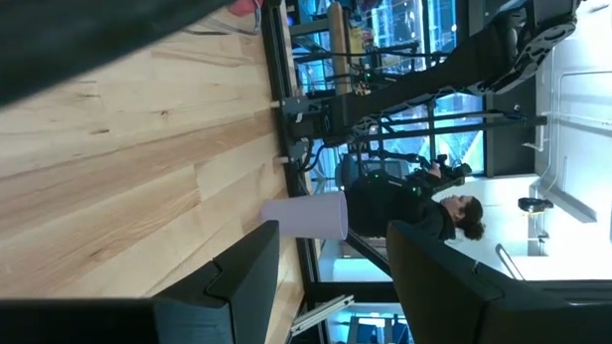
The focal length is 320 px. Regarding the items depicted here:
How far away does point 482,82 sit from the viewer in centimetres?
42.4

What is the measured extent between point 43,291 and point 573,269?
4462 mm

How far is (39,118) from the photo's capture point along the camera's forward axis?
7.99 inches

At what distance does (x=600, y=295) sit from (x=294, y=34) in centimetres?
184.0

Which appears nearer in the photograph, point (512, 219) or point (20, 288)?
point (20, 288)

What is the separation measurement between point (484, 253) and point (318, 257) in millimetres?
4544

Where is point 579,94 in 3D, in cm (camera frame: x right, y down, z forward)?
(304.4, -85.5, 349.4)

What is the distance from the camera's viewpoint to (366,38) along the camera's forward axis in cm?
219.8

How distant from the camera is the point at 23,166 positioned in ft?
0.631

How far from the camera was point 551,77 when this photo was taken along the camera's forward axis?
12.846 feet

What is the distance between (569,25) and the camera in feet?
1.093

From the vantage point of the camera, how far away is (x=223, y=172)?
1.371 ft

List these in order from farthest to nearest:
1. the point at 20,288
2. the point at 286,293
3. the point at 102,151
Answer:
the point at 286,293
the point at 102,151
the point at 20,288

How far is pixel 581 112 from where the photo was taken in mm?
3484

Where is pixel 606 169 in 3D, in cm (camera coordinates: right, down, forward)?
(308.9, -2.5, 322.1)

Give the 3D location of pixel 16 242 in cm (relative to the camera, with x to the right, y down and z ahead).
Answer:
(-16.6, 4.0, 18.5)

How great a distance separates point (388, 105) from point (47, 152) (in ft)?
1.502

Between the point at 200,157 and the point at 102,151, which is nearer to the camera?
the point at 102,151

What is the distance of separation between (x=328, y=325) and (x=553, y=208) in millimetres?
4381

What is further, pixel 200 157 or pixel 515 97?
pixel 515 97

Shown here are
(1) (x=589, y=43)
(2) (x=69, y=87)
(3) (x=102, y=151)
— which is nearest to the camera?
(2) (x=69, y=87)

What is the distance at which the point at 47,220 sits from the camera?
7.96 inches

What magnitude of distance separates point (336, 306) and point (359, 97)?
0.426 metres
